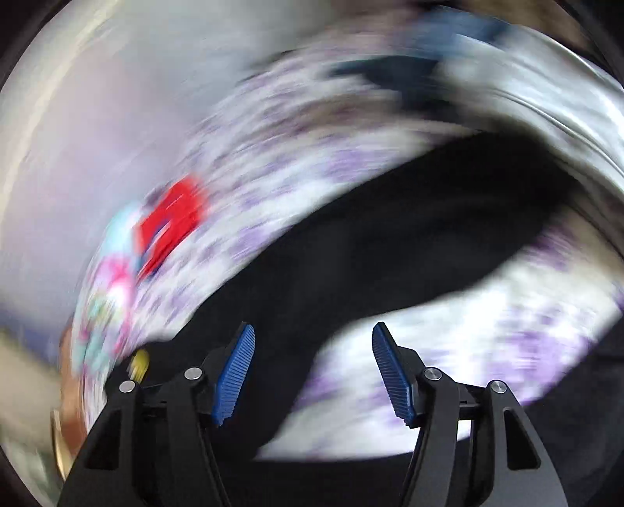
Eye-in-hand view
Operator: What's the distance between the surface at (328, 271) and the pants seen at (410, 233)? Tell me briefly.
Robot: Roughly 0.073 m.
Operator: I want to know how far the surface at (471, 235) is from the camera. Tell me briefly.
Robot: I'd say 0.146 m.
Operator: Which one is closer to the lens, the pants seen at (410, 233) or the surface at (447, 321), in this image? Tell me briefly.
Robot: The nearer one is the surface at (447, 321).
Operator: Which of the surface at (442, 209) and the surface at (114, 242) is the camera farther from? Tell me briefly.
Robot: Looks like the surface at (114, 242).
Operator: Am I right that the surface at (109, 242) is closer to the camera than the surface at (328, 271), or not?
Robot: No.
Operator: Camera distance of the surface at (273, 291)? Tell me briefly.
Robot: 0.220 m or so.
